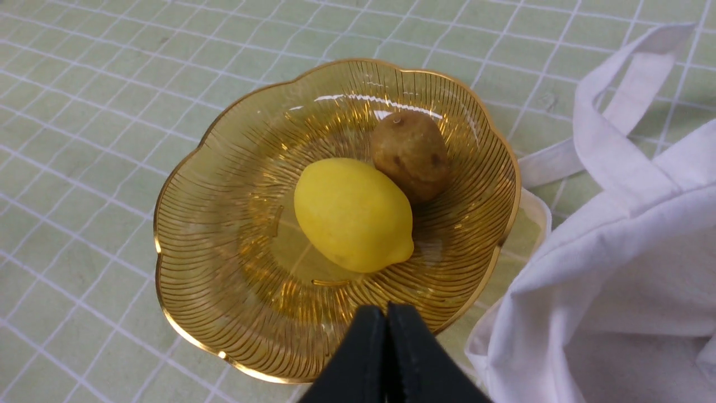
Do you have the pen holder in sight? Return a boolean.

False

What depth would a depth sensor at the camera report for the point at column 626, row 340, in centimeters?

28.7cm

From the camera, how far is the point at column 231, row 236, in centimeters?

37.0cm

